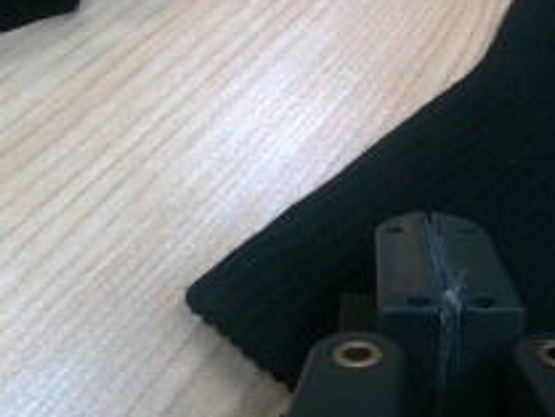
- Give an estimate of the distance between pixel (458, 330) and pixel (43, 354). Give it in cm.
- 8.0 cm
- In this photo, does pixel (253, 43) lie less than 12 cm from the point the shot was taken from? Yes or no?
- No
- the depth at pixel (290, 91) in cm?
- 14.6 cm or so.
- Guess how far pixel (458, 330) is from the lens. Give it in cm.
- About 7.2 cm.
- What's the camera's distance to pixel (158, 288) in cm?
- About 12.0 cm.
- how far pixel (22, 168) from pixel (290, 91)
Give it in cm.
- Estimated: 6.3 cm.
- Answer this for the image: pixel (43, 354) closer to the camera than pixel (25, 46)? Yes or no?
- Yes
